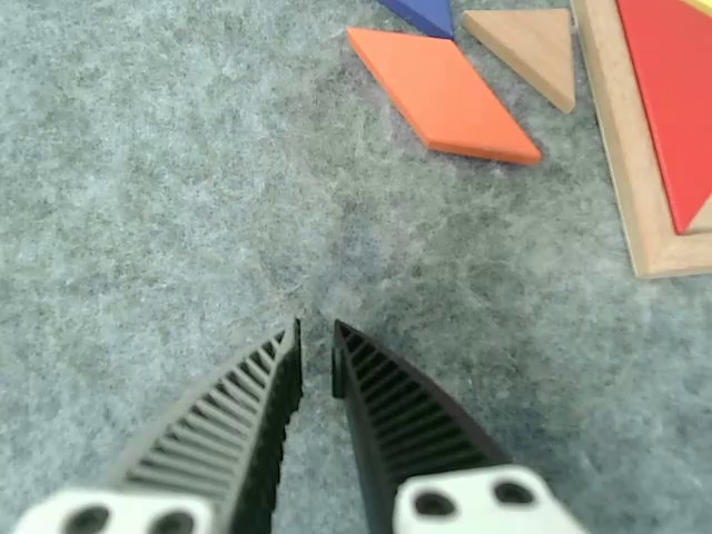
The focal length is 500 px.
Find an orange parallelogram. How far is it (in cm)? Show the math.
Location: (445, 95)
Endpoints: (408, 122), (474, 70)
Apparent size = sqrt((474 - 408)^2 + (122 - 70)^2) = 84 px
Real size ≈ 2.6 cm
Distance = focal length * real size / apparent size = 500 * 2.6 / 84 = 15.5 cm
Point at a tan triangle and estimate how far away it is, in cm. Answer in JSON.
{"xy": [530, 50], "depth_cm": 15.9}
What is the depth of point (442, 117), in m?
0.15
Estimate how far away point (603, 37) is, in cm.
15.7
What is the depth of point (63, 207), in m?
0.16
